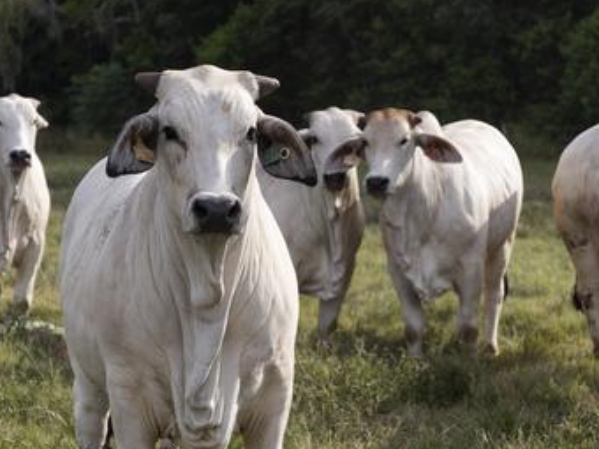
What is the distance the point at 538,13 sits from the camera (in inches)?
1273

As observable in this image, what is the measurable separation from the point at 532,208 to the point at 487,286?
782 cm

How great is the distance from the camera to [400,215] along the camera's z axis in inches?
336

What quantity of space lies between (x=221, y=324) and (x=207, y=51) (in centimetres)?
3342

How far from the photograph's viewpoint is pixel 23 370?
276 inches

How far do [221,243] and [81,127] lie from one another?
33679mm

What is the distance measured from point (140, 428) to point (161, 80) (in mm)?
1186

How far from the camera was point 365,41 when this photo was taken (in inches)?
1394

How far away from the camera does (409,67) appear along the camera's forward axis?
34.0 meters

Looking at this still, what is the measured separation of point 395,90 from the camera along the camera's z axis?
1341 inches

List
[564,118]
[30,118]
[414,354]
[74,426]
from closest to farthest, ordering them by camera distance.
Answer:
1. [74,426]
2. [414,354]
3. [30,118]
4. [564,118]

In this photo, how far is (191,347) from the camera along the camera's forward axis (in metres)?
4.25

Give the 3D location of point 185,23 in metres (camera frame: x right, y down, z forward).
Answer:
(-3.39, -6.01, 38.77)

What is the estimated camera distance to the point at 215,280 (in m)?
4.17

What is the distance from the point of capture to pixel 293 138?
14.1 feet

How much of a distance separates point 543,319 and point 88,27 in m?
32.9

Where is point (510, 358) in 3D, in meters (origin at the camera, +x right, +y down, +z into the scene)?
(1.35, 0.86, 8.11)

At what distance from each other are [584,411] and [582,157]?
3.27 m

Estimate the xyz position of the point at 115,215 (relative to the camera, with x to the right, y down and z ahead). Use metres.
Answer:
(-0.70, -0.03, 4.94)

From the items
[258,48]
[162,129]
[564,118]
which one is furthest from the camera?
[258,48]

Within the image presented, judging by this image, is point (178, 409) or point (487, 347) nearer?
point (178, 409)

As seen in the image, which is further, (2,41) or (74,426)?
(2,41)

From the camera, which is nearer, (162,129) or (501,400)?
(162,129)
